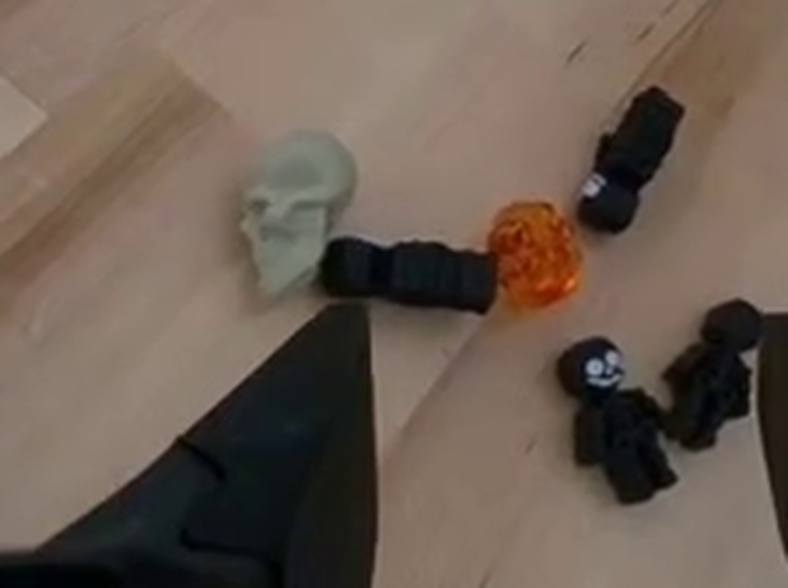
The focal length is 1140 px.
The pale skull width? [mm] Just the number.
19
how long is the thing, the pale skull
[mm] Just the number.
32
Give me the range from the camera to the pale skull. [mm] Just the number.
219
